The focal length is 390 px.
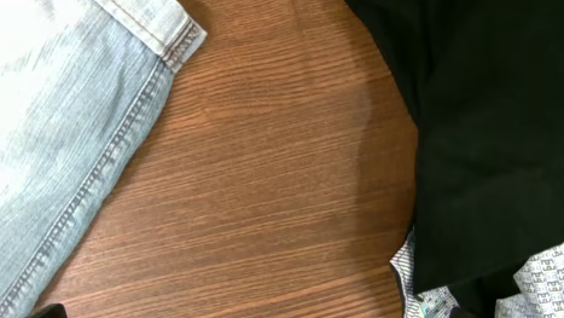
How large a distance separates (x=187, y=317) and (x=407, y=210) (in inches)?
6.33

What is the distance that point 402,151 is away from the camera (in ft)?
0.862

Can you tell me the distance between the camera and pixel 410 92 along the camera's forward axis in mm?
250

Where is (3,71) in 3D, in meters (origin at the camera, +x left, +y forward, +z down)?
(0.189, 0.259, -0.059)

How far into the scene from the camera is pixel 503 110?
7.93 inches

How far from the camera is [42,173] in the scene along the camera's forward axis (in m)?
0.256

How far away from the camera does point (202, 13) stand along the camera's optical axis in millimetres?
269

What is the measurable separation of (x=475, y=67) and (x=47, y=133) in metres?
0.263

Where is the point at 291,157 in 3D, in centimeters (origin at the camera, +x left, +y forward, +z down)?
(-0.6, 26.1, 0.0)

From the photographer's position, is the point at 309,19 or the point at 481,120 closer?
the point at 481,120

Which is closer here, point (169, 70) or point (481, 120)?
point (481, 120)

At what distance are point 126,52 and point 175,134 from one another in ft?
0.198

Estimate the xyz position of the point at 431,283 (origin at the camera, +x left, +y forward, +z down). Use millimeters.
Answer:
(-80, 208, 66)

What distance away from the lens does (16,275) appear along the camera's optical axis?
25.0 centimetres

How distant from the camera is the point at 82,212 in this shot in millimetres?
251

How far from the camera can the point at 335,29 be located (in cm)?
26.9

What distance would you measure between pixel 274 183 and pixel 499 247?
0.435 feet

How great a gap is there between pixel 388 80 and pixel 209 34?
0.406 feet

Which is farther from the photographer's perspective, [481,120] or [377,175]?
[377,175]

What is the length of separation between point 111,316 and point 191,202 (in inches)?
3.63

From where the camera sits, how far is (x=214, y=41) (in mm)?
267
